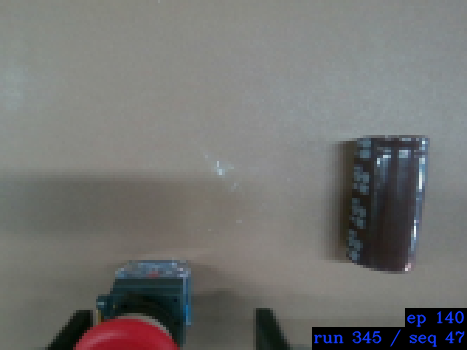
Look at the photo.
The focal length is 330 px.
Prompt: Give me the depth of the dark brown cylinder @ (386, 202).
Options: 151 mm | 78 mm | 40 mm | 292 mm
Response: 151 mm

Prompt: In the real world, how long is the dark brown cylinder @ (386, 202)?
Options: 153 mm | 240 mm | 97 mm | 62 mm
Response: 62 mm

